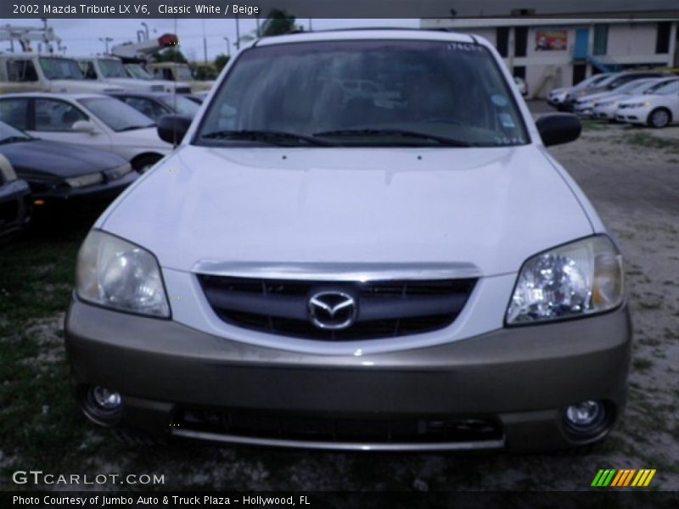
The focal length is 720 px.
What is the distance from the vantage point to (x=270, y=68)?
145 inches

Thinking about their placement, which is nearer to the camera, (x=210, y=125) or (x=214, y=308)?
(x=214, y=308)

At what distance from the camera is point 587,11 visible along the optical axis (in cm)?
4900

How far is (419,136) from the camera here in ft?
10.5

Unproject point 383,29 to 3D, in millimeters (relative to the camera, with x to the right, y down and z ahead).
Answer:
(243, -1255, 4020)

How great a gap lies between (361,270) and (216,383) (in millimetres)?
541

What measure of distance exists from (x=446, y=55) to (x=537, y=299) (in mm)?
1835

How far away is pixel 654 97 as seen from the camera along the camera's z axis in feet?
63.1

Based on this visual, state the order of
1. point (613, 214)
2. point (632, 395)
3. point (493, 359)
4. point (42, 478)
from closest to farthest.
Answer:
point (493, 359), point (42, 478), point (632, 395), point (613, 214)

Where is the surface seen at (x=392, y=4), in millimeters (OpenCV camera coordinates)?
(1811, -8534, 24641)

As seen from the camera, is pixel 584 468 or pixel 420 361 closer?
pixel 420 361

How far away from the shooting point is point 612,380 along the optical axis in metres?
2.16

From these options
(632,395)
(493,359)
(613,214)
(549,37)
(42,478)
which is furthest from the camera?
(549,37)

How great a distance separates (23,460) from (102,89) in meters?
14.0

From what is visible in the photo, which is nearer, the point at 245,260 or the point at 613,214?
the point at 245,260

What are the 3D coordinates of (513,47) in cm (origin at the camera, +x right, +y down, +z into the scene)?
(1264, -1505, 5256)

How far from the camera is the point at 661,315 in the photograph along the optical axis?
14.2 ft

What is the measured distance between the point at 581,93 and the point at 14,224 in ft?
88.4

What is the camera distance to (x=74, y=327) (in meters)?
2.30

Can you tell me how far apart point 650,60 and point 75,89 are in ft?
155

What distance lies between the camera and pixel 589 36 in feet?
169

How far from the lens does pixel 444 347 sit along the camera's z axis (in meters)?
2.08

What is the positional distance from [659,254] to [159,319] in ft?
15.6
